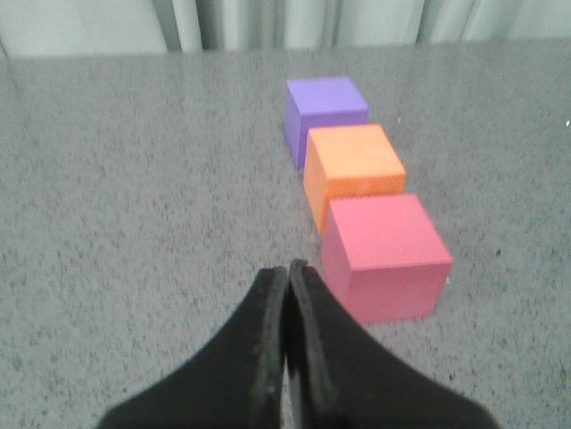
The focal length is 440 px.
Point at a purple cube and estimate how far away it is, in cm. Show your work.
Pixel: (322, 102)
Edge pixels: (284, 131), (353, 83)
Size in the image = sqrt((353 - 284)^2 + (131 - 83)^2) = 84 px
Physical size ≈ 7.8 cm
Depth = focal length * physical size / size in the image = 440 * 7.8 / 84 = 40.9 cm
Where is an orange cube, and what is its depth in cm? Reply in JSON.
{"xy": [351, 161], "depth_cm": 31.6}
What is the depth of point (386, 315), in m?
0.277
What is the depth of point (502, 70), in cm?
56.7
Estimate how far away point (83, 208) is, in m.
0.352
